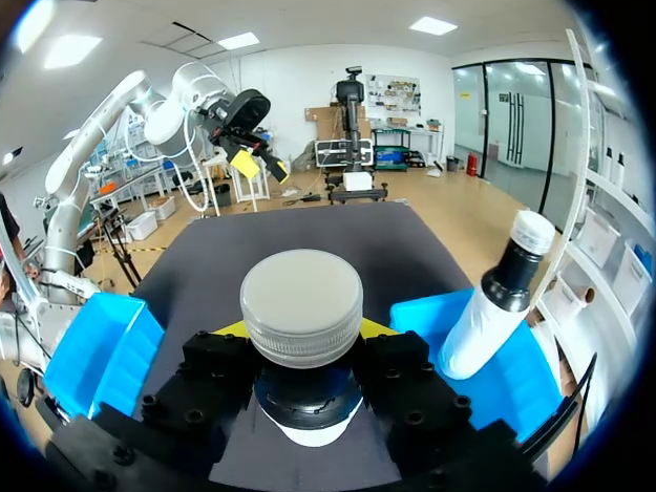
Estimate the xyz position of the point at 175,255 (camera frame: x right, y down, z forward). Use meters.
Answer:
(-0.372, 0.027, 0.454)

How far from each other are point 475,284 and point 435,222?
92.6 centimetres

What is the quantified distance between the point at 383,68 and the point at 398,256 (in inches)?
173.34

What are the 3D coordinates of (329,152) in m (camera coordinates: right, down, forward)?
(0.028, -1.472, 3.294)

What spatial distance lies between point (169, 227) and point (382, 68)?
14.621ft

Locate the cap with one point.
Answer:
(302, 306)

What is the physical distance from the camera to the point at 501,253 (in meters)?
1.60

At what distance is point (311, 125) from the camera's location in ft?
12.11

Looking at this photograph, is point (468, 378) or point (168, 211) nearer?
point (468, 378)

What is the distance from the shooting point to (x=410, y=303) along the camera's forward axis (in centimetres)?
23.5

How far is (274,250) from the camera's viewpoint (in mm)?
465

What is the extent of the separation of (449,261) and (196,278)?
51.0 cm

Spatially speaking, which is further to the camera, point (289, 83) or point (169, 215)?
point (289, 83)

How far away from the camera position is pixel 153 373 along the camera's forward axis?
0.21 m

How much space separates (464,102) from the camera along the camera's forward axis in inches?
123.55

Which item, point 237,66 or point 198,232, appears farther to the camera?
point 237,66

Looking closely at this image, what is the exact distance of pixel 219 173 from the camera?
3.76 metres

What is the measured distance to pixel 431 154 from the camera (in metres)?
3.91
